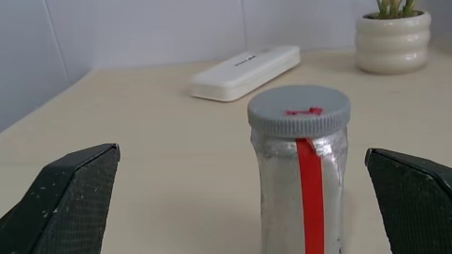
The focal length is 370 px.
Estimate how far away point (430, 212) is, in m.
0.07
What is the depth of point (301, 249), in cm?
19.8
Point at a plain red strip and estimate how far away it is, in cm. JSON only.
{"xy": [310, 164], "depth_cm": 18.2}
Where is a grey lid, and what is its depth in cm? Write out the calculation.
Position in the image: (286, 111)
Edges: (247, 111), (349, 111)
Span in pixels = 349 - 247 = 102 px
Physical span ≈ 5.1 cm
Depth = focal length × physical span / span in pixels = 370 × 5.1 / 102 = 18.5 cm
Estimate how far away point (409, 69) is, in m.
0.55
